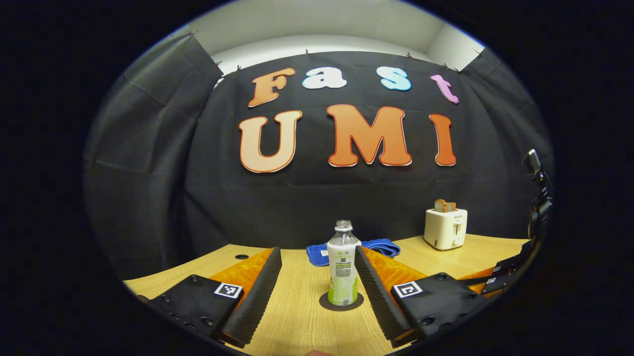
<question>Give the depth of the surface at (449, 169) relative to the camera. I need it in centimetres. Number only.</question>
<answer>53.5</answer>
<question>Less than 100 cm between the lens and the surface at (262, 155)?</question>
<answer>Yes</answer>
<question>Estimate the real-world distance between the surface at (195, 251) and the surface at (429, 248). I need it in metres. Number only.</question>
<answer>1.003</answer>
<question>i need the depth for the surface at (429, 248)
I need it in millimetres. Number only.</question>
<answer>419</answer>
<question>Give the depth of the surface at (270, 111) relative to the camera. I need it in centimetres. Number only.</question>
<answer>64.2</answer>
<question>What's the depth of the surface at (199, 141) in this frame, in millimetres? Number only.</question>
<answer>631</answer>
